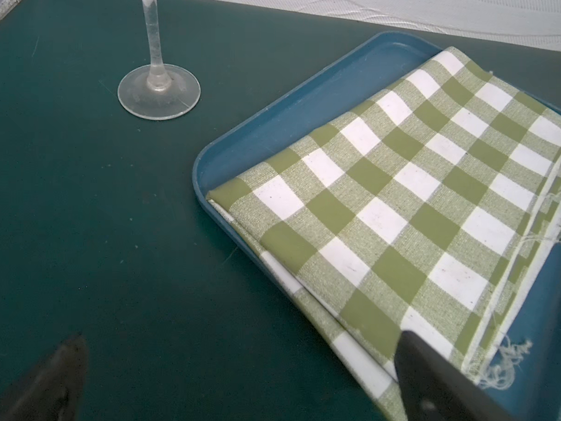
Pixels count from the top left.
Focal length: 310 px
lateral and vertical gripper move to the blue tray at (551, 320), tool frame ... 0.175 m to the right, 0.058 m down.
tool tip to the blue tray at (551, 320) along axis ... 0.058 m.
